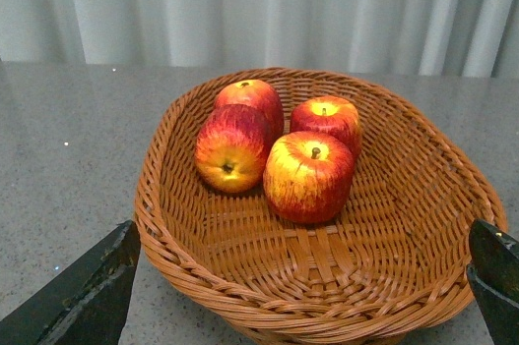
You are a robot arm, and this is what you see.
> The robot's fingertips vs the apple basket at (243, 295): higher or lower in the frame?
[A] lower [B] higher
[B] higher
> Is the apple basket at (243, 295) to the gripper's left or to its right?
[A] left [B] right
[A] left
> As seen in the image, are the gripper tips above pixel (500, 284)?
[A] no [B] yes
[B] yes
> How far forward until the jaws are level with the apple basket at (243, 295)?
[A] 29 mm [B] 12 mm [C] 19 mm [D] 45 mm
[D] 45 mm
